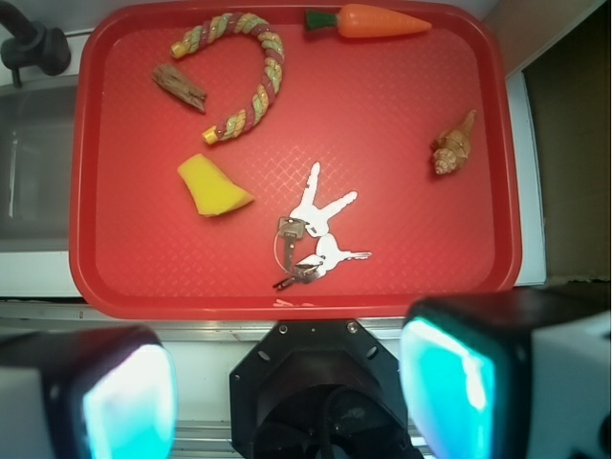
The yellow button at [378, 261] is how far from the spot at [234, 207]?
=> yellow button not found
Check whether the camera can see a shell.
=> yep
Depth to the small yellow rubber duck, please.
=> not in view
